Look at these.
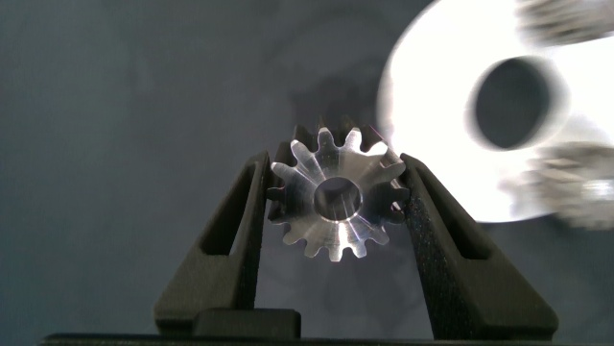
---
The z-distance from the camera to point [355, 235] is 11 centimeters.
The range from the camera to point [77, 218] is 21 centimeters.
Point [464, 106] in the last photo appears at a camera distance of 18 centimeters.
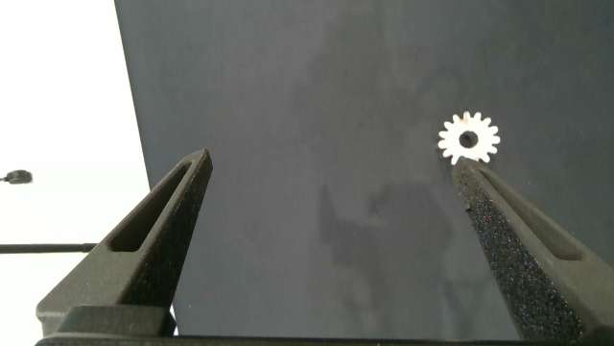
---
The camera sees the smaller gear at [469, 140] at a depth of 28 centimeters.
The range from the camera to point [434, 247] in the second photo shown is 31 centimeters.
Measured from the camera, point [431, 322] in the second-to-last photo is 9 centimeters away.
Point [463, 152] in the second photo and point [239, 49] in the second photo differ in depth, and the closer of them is point [463, 152] in the second photo.
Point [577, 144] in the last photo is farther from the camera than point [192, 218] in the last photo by 18 centimeters.
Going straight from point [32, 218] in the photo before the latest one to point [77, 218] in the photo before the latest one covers 3 centimeters.
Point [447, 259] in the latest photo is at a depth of 31 centimeters.
